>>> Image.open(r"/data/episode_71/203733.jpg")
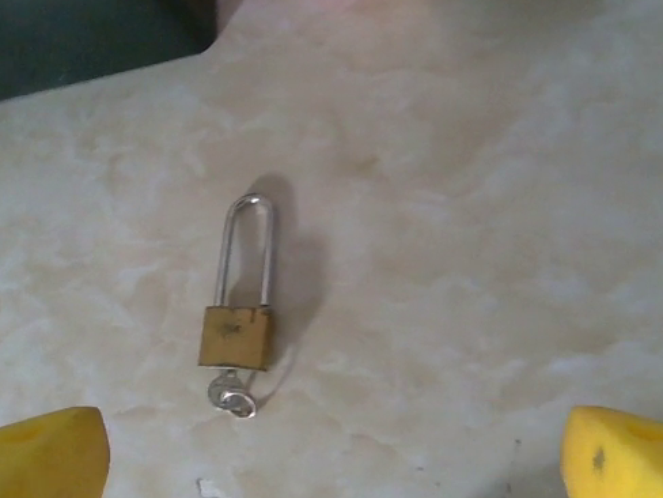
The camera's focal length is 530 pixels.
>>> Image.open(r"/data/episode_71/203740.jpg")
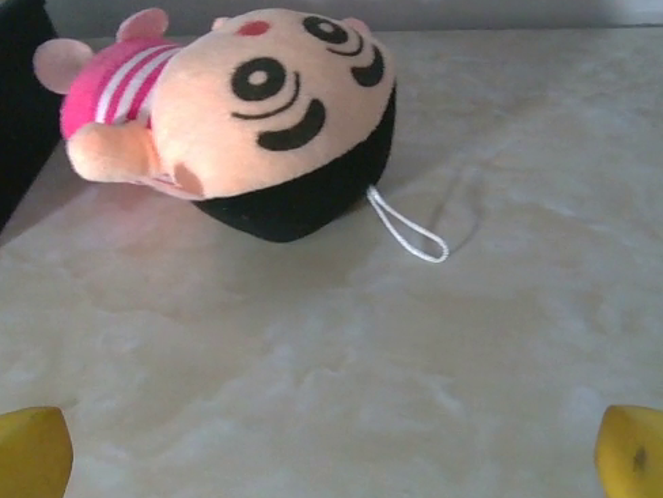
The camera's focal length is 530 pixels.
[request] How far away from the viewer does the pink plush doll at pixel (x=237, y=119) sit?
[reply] About 0.199 m.
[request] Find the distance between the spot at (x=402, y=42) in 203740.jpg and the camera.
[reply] The depth is 0.410 m.
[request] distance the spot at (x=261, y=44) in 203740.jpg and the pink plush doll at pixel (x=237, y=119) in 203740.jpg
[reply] 0.037 m
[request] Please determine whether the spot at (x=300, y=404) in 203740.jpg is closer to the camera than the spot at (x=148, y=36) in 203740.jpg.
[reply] yes
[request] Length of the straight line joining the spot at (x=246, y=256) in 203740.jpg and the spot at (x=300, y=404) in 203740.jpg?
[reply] About 0.085 m apart.
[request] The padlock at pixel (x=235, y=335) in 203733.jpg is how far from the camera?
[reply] Somewhere near 0.224 m.
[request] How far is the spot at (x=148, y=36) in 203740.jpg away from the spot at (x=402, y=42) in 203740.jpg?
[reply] Just about 0.205 m.
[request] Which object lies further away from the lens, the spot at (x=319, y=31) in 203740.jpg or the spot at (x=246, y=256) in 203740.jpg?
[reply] The spot at (x=246, y=256) in 203740.jpg, by depth.
